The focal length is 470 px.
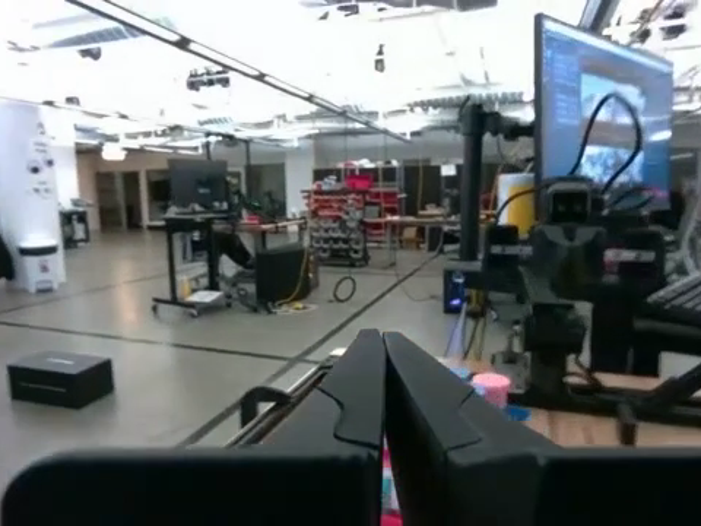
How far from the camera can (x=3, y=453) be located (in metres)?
1.905

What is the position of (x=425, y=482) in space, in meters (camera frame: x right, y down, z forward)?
(0.011, 0.033, 0.071)

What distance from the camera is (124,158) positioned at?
16.903 ft

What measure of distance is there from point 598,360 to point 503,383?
55.0 cm

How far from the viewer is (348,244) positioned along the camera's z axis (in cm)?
484.8

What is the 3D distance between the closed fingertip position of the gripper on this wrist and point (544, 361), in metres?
0.682

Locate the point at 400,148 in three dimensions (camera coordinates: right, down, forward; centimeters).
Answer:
(54.3, -124.3, 515.9)

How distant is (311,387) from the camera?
0.744m

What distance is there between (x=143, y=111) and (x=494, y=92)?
364.0cm

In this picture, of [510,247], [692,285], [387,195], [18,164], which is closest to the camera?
[510,247]

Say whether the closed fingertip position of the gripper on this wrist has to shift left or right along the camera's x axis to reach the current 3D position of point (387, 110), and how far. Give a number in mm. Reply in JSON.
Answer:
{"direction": "right", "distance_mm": 379}

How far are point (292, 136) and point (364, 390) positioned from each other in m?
5.196

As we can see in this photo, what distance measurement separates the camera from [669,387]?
2.166 feet

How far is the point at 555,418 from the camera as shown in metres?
0.653

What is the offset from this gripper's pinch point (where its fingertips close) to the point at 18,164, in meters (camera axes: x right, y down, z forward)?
(-2.810, -0.852, 3.768)

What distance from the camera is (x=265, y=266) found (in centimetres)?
376.2

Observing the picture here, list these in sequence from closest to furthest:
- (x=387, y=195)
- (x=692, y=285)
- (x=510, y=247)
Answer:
(x=510, y=247) < (x=692, y=285) < (x=387, y=195)

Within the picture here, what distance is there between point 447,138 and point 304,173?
1.584 m

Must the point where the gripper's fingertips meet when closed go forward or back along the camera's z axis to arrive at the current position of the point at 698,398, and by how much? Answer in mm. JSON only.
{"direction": "forward", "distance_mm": 573}

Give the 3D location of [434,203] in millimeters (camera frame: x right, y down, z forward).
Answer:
(882, -623, 5026)

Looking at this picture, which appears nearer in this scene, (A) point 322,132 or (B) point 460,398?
(B) point 460,398

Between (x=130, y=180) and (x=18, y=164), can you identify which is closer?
(x=18, y=164)

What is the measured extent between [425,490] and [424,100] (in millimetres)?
5206

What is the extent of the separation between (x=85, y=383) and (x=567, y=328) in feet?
7.871

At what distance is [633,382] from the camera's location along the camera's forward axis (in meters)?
0.758

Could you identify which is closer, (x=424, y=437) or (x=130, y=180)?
(x=424, y=437)

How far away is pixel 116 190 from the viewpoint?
5.223m
